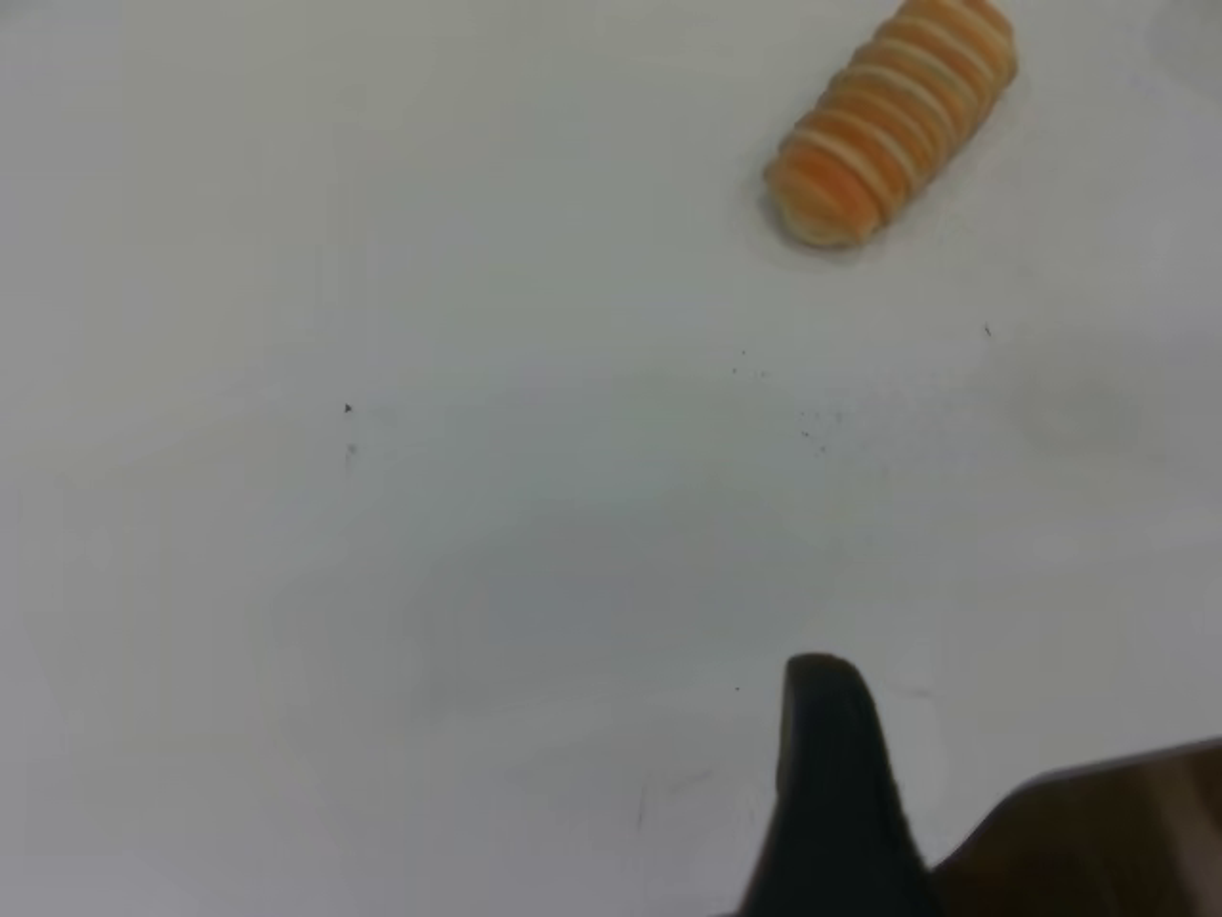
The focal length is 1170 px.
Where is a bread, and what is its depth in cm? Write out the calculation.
Pixel: (919, 86)
Edges: (841, 71), (941, 165)
Size in the image = sqrt((941 - 841)^2 + (165 - 71)^2) = 137 px
Real size ≈ 6.1 cm
Depth = focal length * real size / size in the image = 1170 * 6.1 / 137 = 52.1 cm
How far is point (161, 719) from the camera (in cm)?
43.8
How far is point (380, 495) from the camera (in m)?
0.475
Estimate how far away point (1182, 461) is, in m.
0.464
